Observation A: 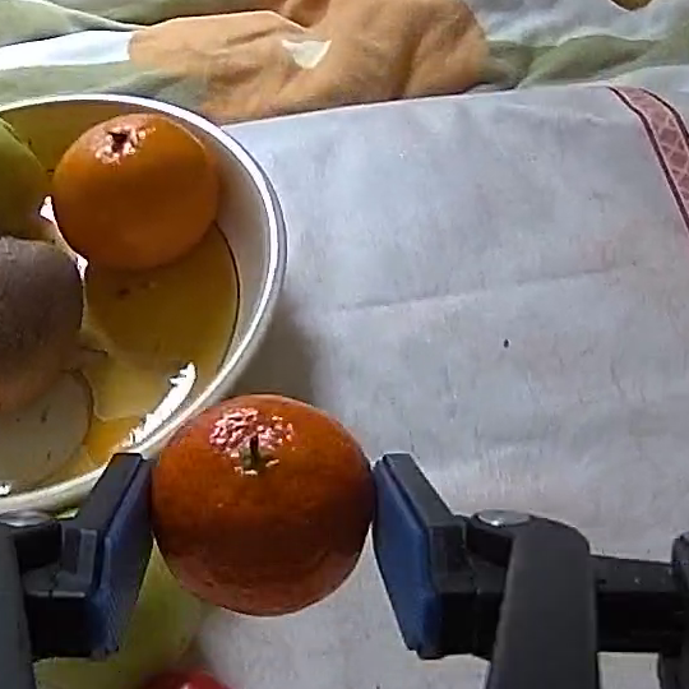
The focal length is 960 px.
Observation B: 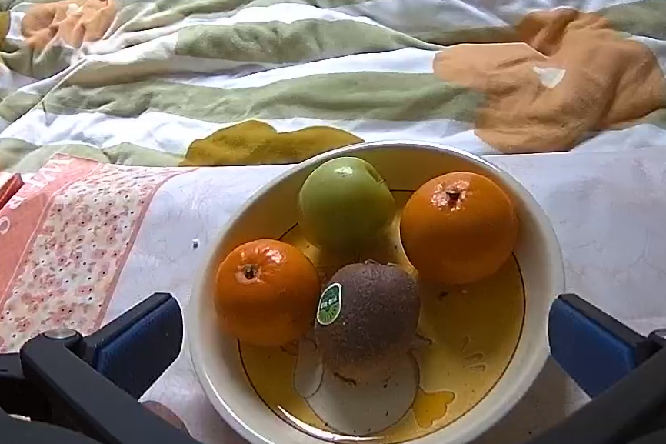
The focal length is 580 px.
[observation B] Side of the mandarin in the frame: right.
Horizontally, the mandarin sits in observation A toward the left.
